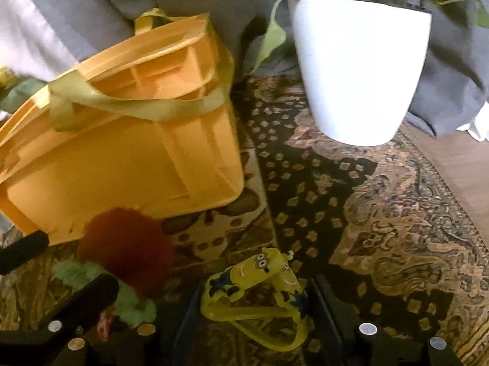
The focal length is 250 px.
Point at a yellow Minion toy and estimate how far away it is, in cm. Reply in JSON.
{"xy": [226, 287], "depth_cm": 10.1}
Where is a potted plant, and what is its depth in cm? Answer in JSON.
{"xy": [361, 28], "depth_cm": 13.5}
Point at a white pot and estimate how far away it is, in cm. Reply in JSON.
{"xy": [361, 53], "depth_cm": 15.6}
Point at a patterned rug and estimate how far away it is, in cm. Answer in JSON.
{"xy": [373, 219], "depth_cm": 18.9}
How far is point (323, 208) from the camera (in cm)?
20.4
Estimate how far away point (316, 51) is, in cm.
17.7
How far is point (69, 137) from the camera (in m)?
0.129
